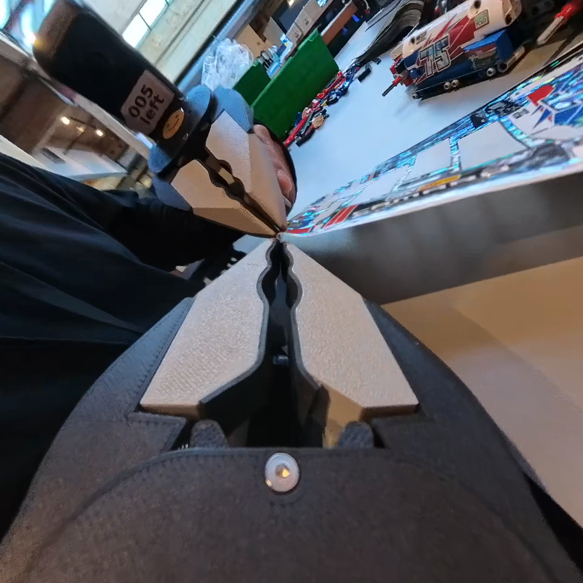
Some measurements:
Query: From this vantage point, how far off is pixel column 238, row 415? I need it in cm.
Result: 7.2 centimeters
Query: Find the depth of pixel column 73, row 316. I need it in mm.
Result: 211 millimeters
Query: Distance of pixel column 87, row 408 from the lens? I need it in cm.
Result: 6.4 centimeters
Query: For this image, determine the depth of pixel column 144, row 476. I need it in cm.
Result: 5.0 centimeters
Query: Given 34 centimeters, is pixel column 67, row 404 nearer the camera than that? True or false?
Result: true
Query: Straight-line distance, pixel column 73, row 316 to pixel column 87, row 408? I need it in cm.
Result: 18.9 centimeters
